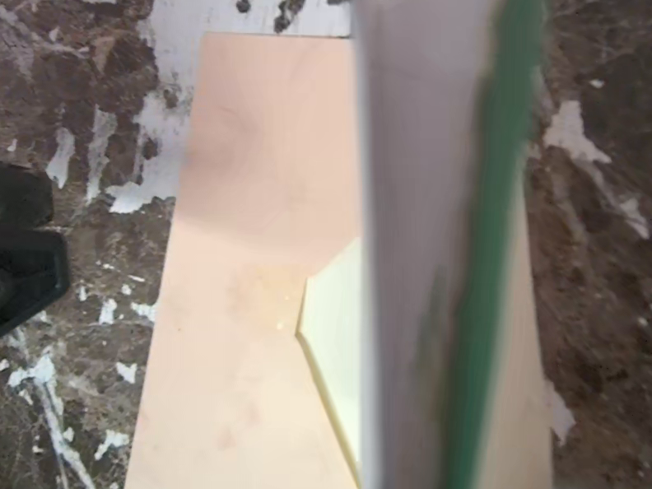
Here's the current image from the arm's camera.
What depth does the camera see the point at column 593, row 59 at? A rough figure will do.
13 centimetres.

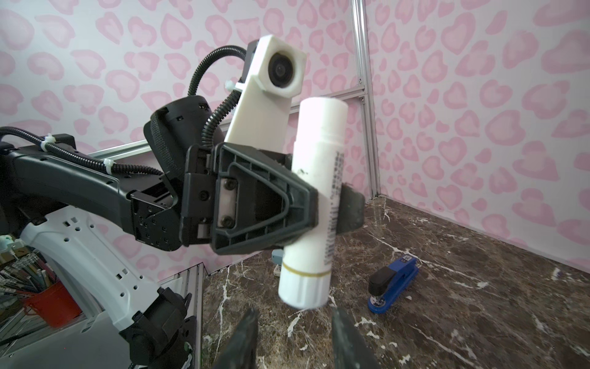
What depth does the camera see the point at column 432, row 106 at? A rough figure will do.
59 centimetres.

